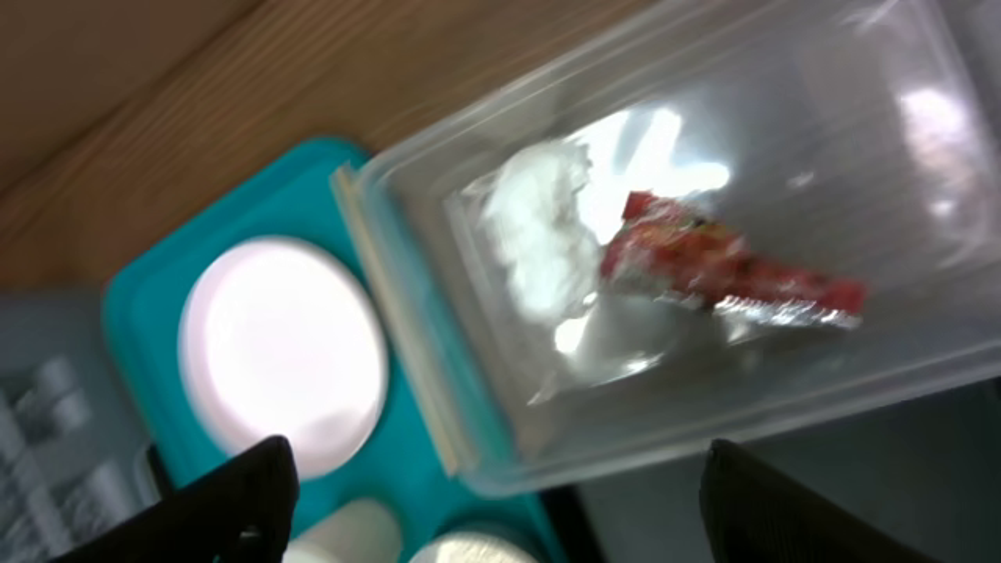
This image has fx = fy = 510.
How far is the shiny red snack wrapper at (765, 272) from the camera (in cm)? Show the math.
True span ~ 13.6 cm
Opposite edges: (615, 239), (865, 294)
Apparent span = sqrt((865 - 615)**2 + (294 - 239)**2) = 256 px
Depth = focal length * true span / apparent span = 510 * 13.6 / 256 = 27.1 cm
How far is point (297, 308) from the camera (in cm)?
39.1
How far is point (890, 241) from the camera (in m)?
0.277
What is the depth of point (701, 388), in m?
0.309
